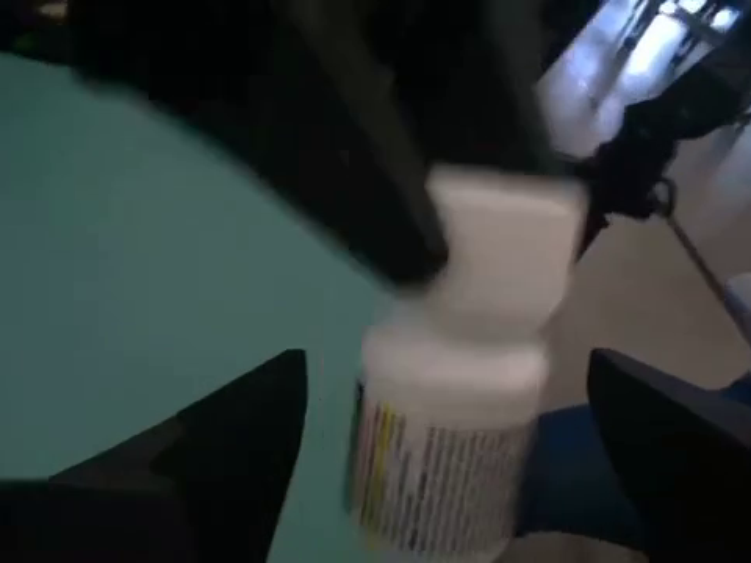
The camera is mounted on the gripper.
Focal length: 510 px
**Question:** In the eye-in-hand camera, how far vertically is the white cap from the gripper's approach line? Use metres. Round it.
**Answer:** 0.04 m up

